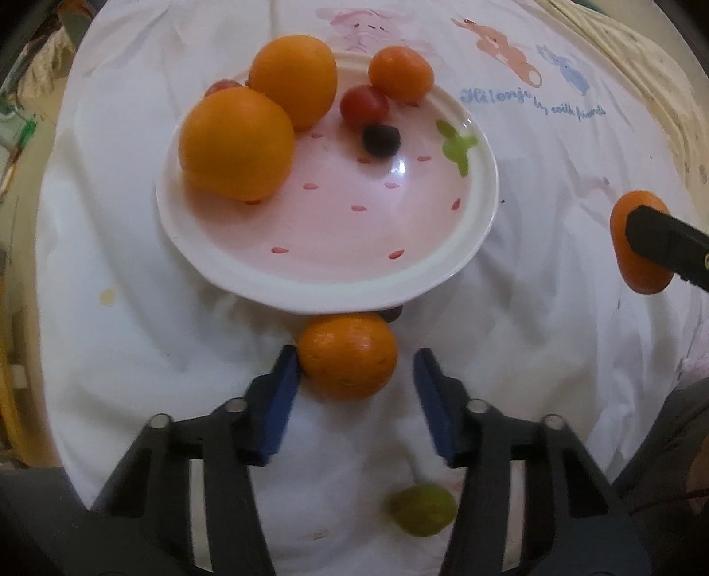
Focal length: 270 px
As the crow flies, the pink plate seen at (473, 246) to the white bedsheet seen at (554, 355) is 9.2 centimeters.
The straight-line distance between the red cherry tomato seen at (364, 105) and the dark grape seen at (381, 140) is 2.7 centimeters.
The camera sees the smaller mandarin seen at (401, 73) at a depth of 13.1 centimeters.
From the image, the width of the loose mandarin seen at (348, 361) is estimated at 4.1 centimeters.
